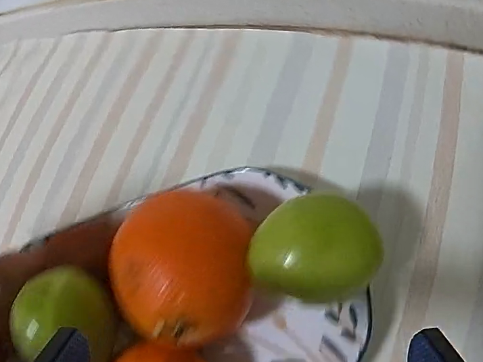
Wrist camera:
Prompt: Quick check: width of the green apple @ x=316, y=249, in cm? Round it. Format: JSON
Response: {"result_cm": 6}

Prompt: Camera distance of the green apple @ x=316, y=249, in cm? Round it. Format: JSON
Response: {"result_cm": 17}

